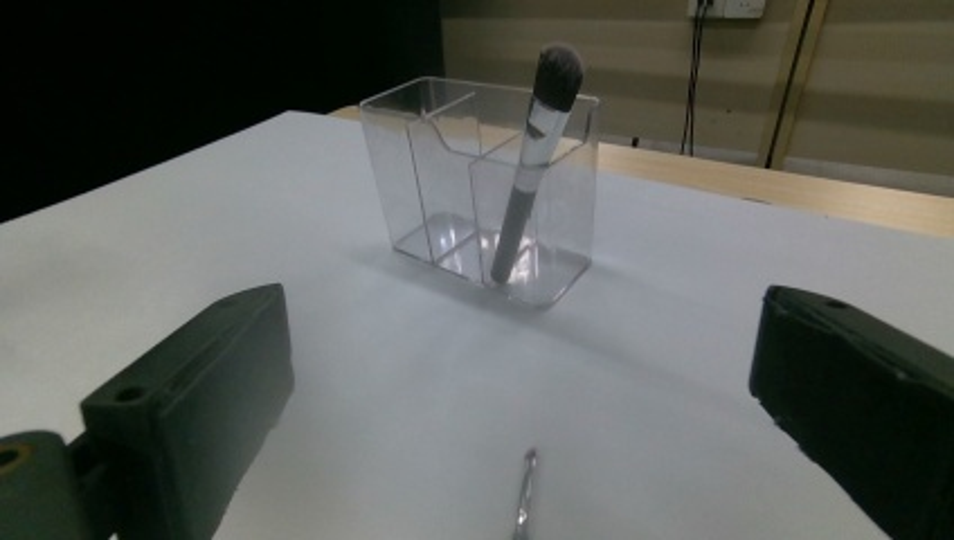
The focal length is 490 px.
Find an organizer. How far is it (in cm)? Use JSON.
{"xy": [415, 140], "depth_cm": 26.1}
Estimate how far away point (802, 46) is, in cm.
116.4
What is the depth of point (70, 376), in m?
0.266
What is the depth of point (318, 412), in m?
0.229
